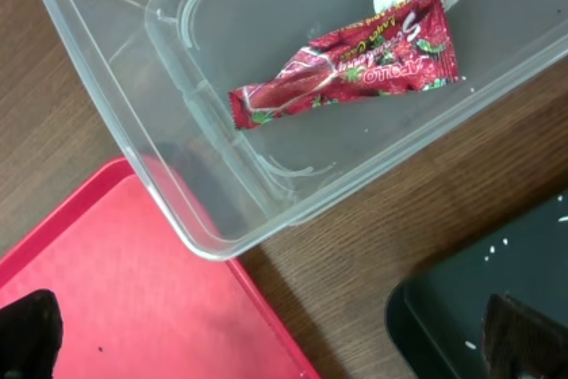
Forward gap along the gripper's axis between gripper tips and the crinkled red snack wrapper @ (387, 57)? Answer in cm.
About 18.2 cm.
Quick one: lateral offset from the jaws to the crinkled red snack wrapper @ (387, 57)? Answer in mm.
67 mm right.
